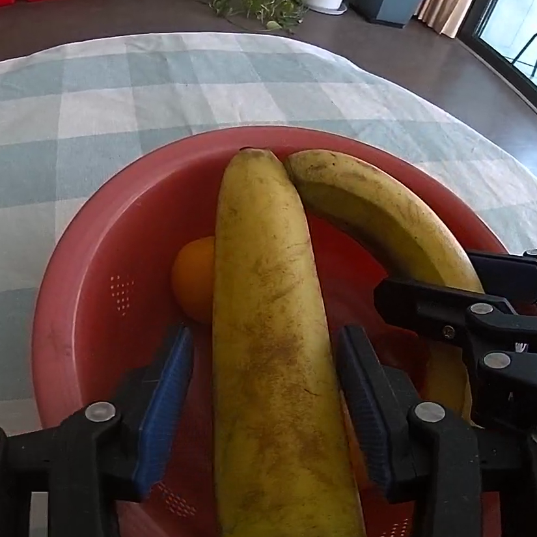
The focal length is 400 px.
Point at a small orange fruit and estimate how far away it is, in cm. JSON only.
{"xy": [194, 288], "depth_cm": 15.6}
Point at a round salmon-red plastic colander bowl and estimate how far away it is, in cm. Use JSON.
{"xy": [69, 335], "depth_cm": 10.3}
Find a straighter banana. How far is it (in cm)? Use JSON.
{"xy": [269, 370], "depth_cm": 9.9}
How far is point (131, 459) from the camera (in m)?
0.066
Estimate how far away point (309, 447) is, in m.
0.082
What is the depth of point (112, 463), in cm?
6.4
